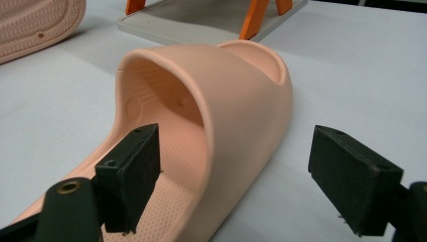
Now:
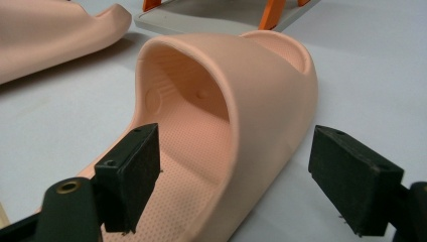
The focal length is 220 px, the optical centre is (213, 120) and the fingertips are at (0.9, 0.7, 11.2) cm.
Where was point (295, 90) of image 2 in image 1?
[270, 100]
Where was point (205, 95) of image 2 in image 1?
[186, 103]
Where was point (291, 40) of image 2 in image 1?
[268, 51]
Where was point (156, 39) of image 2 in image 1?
[135, 52]
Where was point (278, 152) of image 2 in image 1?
[254, 160]
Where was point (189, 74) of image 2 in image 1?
[169, 83]
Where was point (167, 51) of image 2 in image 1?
[146, 63]
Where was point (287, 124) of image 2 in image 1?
[262, 133]
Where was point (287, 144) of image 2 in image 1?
[263, 152]
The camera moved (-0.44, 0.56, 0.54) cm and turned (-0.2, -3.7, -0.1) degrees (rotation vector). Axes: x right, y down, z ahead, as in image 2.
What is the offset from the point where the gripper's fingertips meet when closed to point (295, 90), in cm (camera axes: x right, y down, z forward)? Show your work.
Same point in image 1: (270, 100)
Lens distortion: small
With the camera's turn undone = (270, 100) rotated by (0.2, 3.7, 0.1) degrees = (285, 99)
Disparity in x = 285 - 295 = -10 px
Pixels from centre = 285 - 213 = 72 px
Depth = (focal length * move right - pixels from centre * move ahead) / disparity = (220 * (-0.44) - 72 * 0.54) / (-10) = (-96.8 - 38.88) / (-10) = -135.68 / (-10) = 13.6 cm
Right of the camera = (x - centre x) * depth / focal length = (295 - 213) * 13.6 / 220 = 5.1 cm
Down from the camera = (y - centre y) * depth / focal length = (90 - 120) * 13.6 / 220 = -1.9 cm
Offset = (right, down, depth) - fingertips = (5.1, -1.9, 13.6) - (0.9, 0.7, 11.2) = (4.2, -2.6, 2.4) cm
Between the fingers? no
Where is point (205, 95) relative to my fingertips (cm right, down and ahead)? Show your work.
Same point in image 1: (186, 103)
Lens distortion: small
With the camera's turn undone = (186, 103) rotated by (0.2, 3.7, 0.1) degrees = (200, 102)
Disparity in y = 102 - 95 = 7 px, too small to triangulate
Depth by eye: about 18.1 cm
Right of the camera = (x - centre x) * depth / focal length = (205 - 213) * 18.1 / 220 = -0.7 cm
Down from the camera = (y - centre y) * depth / focal length = (95 - 120) * 18.1 / 220 = -2.1 cm
Offset = (right, down, depth) - fingertips = (-0.7, -2.1, 18.1) - (0.9, 0.7, 11.2) = (-1.6, -2.8, 6.9) cm
Between the fingers? no
